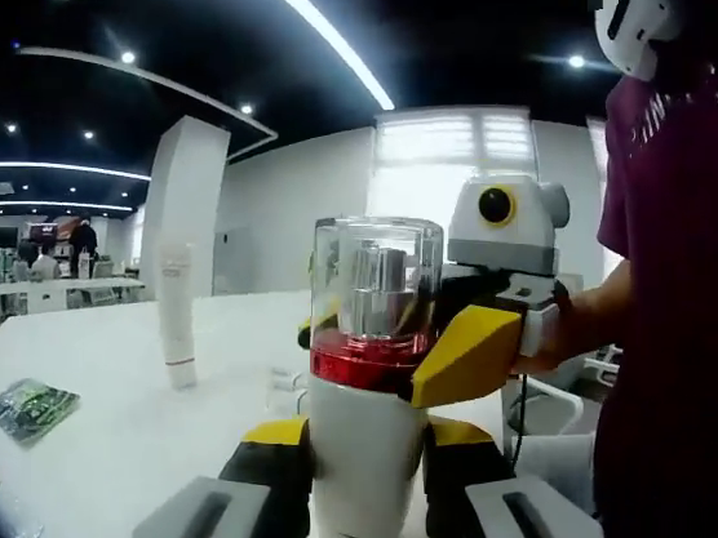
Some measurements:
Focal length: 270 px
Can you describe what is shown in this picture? A gripper with yellow-tipped fingers holds a white device with a clear top and a red band over a white table in an office-like room, with a person in a dark red shirt on the right.
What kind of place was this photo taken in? An indoor office-like room
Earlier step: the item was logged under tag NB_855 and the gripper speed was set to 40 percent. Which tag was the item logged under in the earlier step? NB_855
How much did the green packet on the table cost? Can't tell from the photo.
Report the depth value at the surface at x=151, y=323. (Unit: inches) 21.4 inches.
